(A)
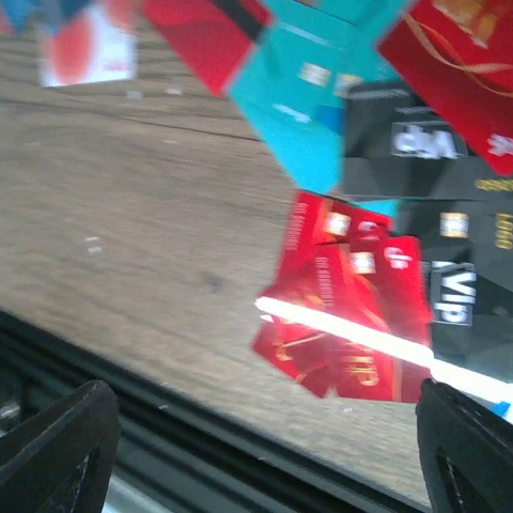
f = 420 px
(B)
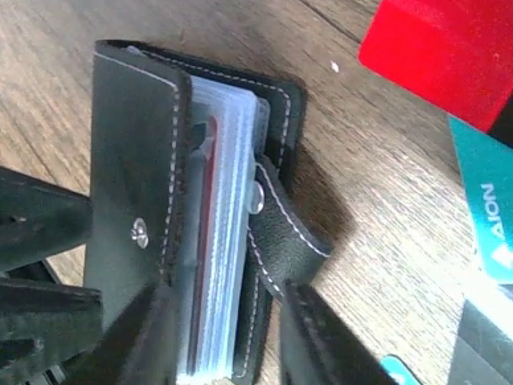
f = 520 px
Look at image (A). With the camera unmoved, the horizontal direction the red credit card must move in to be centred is left.
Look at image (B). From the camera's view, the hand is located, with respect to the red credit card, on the left.
